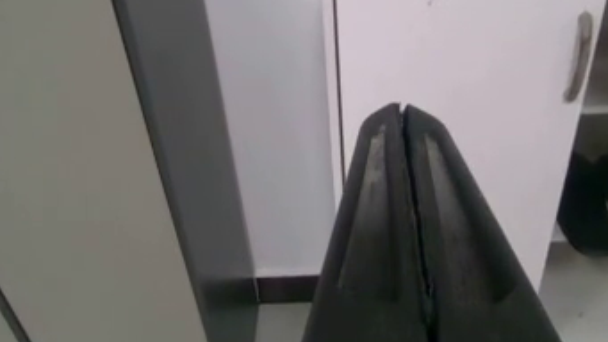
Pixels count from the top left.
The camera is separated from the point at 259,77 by 807 millimetres.
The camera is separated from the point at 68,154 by 572 millimetres.
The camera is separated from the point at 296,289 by 1055 millimetres.
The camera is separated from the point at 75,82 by 524 millimetres.
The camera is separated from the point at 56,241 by 647 millimetres.
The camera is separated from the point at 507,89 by 513 millimetres.
